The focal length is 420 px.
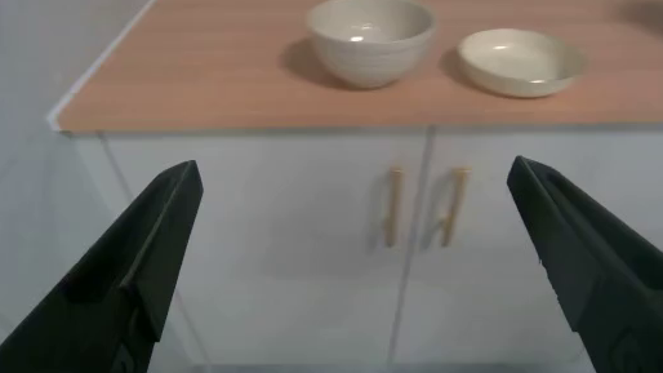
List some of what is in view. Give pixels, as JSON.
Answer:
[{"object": "bowl", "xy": [369, 39]}]

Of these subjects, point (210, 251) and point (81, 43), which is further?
point (210, 251)

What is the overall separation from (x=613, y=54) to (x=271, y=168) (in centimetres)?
50.6

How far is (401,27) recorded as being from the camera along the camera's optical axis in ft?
1.788

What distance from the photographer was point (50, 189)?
428mm

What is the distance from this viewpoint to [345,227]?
59.3 centimetres

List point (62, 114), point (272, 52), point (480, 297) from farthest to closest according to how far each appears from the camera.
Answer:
point (480, 297), point (272, 52), point (62, 114)

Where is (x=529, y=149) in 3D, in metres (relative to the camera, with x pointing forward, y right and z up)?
(0.494, 0.233, 0.044)

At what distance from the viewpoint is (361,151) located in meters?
0.496

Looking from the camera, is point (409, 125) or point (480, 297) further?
point (480, 297)

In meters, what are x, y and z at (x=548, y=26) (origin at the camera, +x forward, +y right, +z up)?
(0.672, 0.349, 0.257)

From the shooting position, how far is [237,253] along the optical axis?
2.081 feet

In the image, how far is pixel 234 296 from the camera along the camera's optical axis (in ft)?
2.387

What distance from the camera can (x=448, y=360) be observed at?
3.064 ft

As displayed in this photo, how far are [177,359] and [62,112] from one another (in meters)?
0.578

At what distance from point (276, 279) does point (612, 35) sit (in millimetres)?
652

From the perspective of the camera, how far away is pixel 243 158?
50.0 cm

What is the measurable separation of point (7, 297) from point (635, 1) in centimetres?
105.1
